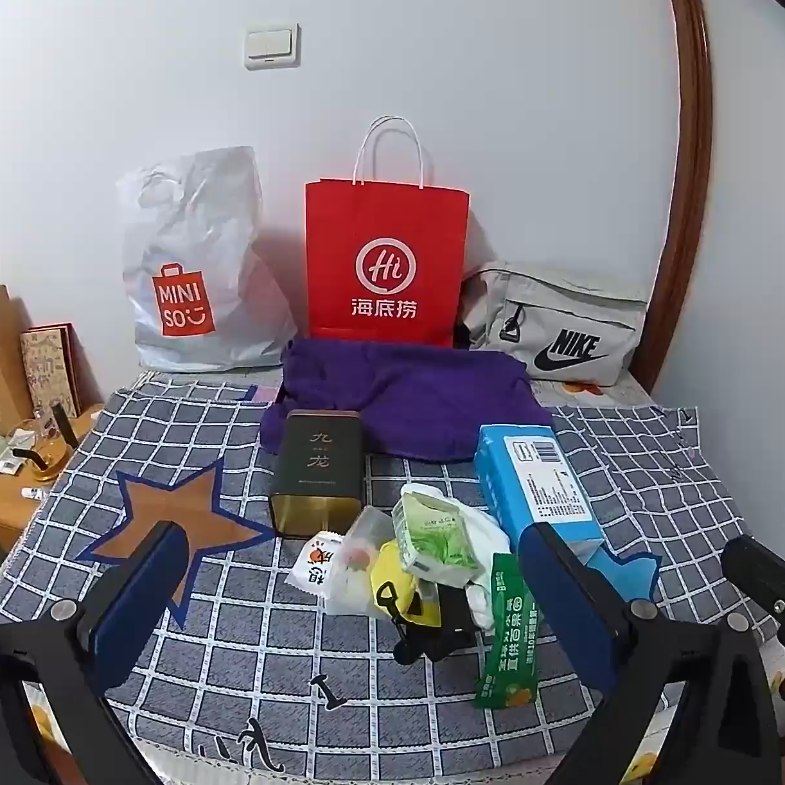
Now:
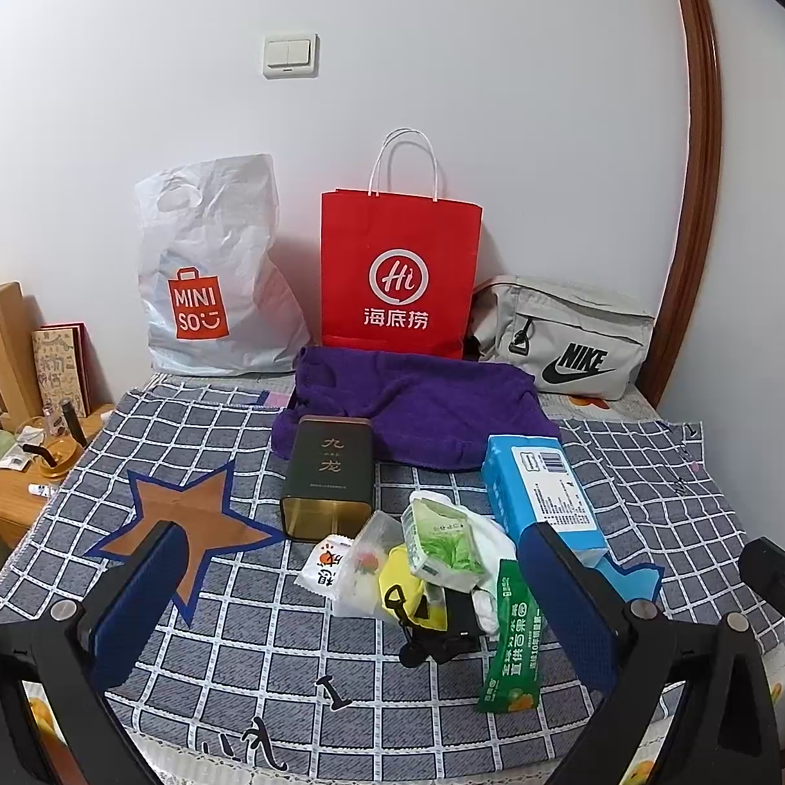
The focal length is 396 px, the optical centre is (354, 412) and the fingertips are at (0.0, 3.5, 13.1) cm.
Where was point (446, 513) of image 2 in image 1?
[437, 507]
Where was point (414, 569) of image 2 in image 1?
[405, 565]
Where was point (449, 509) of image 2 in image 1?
[441, 502]
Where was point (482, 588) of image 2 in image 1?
[476, 582]
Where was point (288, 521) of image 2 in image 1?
[278, 519]
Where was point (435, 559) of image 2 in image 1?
[426, 555]
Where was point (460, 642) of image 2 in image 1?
[455, 638]
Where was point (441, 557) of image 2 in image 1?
[432, 553]
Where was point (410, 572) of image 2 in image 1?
[402, 569]
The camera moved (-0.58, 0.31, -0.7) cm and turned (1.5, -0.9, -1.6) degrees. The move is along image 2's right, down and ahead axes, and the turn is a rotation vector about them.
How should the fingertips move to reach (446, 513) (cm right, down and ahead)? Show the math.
Match in image 1: (437, 507)
Lens distortion: small
Corrected for the turn = (437, 507) rotated by (-1.5, 0.9, 1.6) degrees = (441, 521)
Disparity in y = 521 - 513 = 8 px, too small to triangulate
Depth by eye ~ 31.1 cm
Right of the camera ~ 7.5 cm
Down from the camera ~ 8.3 cm
From the fingertips = (right, down, depth) - fingertips = (7.5, 8.3, 31.1) - (0.0, 3.5, 13.1) = (7.5, 4.8, 18.0) cm
Between the fingers? no
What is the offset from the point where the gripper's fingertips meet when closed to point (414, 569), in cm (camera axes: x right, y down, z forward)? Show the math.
Match in image 1: (405, 565)
Lens distortion: too large to triangulate
Depth by eye ~ 25.7 cm
Right of the camera ~ 4.1 cm
Down from the camera ~ 10.9 cm
From the fingertips = (right, down, depth) - fingertips = (4.1, 10.9, 25.7) - (0.0, 3.5, 13.1) = (4.1, 7.4, 12.6) cm
Between the fingers? no
